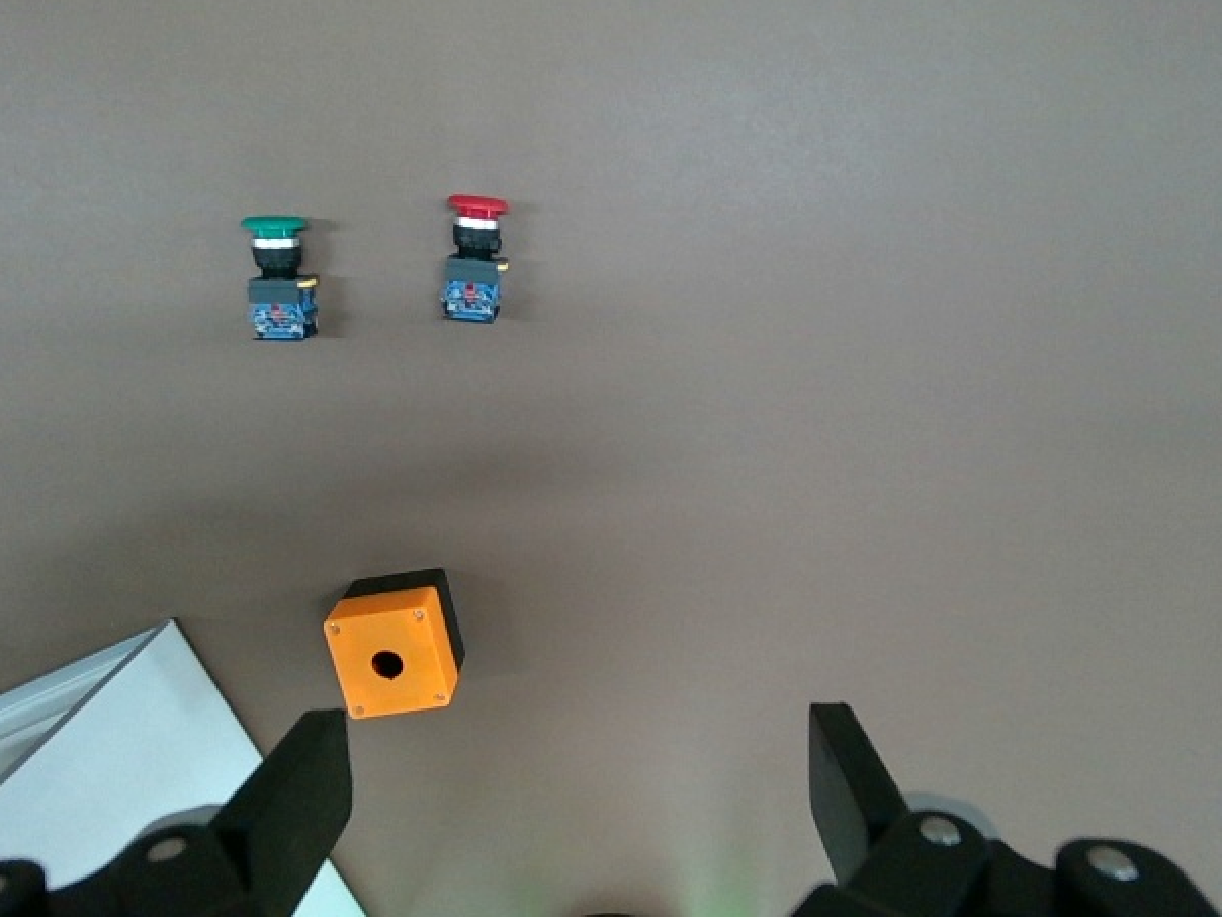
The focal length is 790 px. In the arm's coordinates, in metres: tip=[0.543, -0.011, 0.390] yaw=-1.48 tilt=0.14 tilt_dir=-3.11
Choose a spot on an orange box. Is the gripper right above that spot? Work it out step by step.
Orange box: at (395, 644)
Spot straight below the gripper: (615, 374)
Offset right in the image ≈ -0.150 m
Offset up in the image ≈ -0.174 m
Image right, in the arm's axes = (cos(yaw), sin(yaw)) = (cos(-1.48), sin(-1.48)) = (0.091, -0.996)
Image up, in the arm's axes = (-sin(yaw), cos(yaw)) = (0.996, 0.091)
Move = offset right × image right + offset up × image up = -0.150 × (0.091, -0.996) + (-0.174) × (0.996, 0.091) = (-0.187, 0.134) m
Goal = tip + move = (0.543, -0.011) + (-0.187, 0.134) = (0.356, 0.123) m
Distance to move = √((-0.187)² + 0.134²) = 0.230 m
Lined up (within 0.02 m)? 0.230 ≥ 0.02, so no
